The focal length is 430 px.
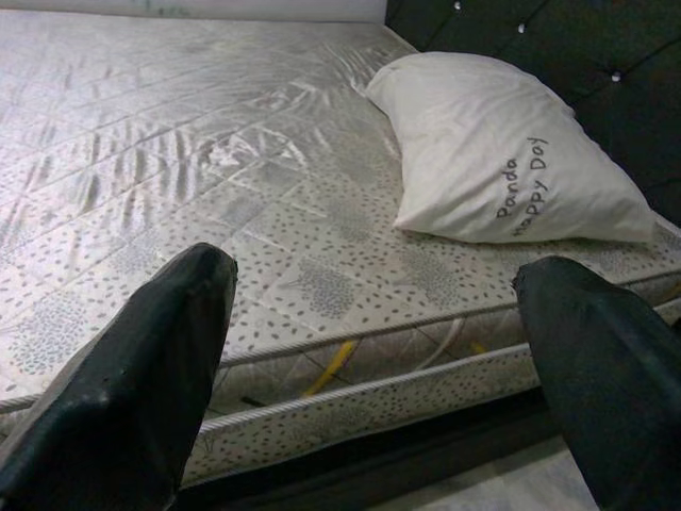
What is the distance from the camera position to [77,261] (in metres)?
0.529

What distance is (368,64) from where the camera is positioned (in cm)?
123.2

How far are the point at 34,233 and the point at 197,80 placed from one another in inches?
22.83

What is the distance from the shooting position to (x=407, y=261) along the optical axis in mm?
597

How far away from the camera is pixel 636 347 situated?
0.065 meters

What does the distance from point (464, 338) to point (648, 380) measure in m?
0.511

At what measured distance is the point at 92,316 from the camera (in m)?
0.471

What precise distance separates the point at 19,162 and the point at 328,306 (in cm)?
55.2

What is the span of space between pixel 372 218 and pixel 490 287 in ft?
0.654

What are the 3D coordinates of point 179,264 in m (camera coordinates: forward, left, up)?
(0.085, 0.031, -0.003)

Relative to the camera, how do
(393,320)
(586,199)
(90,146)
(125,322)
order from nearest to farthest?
(125,322), (393,320), (586,199), (90,146)

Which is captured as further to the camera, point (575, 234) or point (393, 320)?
point (575, 234)

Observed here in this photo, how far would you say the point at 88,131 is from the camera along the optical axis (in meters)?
0.767

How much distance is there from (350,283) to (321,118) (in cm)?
49.4

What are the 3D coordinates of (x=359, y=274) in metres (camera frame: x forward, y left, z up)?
(0.567, -0.029, -0.031)

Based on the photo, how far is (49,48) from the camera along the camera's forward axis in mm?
1046

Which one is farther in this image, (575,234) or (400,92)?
(400,92)

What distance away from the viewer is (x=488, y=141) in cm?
63.4

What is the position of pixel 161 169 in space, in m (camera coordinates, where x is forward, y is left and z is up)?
(0.698, 0.285, 0.131)

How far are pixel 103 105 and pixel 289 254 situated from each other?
1.840 ft

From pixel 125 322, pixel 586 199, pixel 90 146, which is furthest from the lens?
pixel 90 146

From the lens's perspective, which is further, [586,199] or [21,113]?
[21,113]

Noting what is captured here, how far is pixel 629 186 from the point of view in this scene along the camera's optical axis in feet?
2.047
